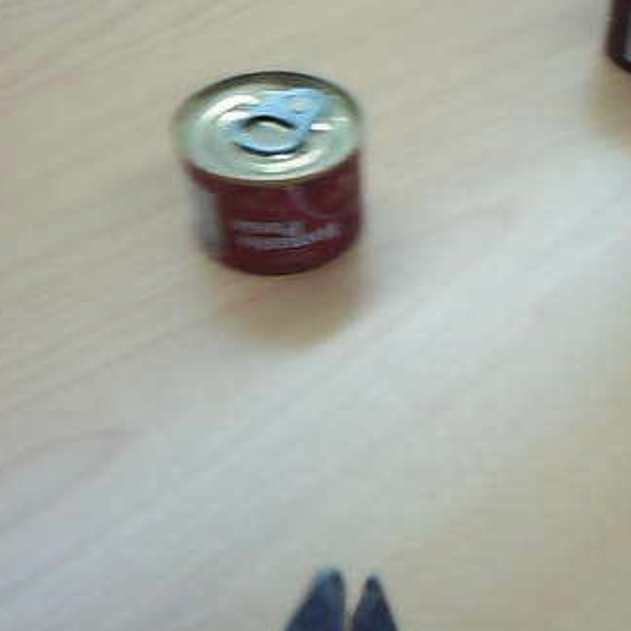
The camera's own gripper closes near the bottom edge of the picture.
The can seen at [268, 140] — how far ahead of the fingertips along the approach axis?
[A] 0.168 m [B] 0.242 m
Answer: A
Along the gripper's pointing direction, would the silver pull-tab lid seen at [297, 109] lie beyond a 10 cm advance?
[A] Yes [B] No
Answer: A
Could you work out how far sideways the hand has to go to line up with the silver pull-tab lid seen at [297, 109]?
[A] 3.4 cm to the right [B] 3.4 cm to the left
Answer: B
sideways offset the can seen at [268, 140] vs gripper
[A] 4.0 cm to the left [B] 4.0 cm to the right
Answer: A
